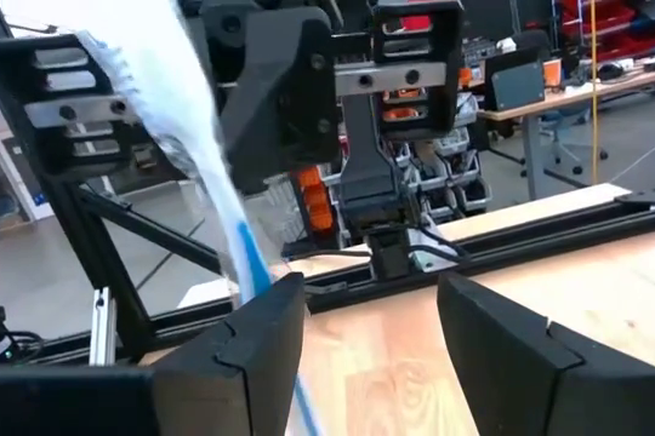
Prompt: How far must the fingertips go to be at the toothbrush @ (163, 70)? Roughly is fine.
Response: 7 cm.

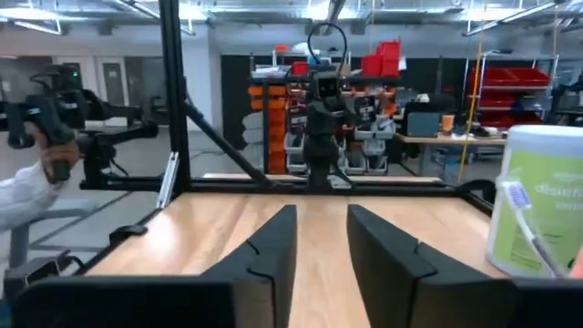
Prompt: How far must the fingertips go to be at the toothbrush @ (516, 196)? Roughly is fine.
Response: 31 cm.

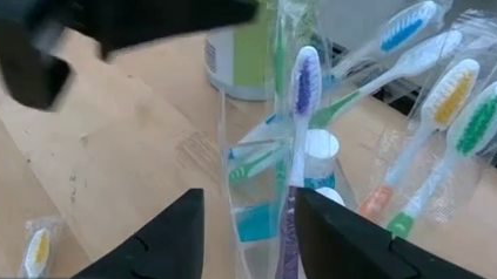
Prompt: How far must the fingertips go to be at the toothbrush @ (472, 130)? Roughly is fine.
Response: 10 cm.

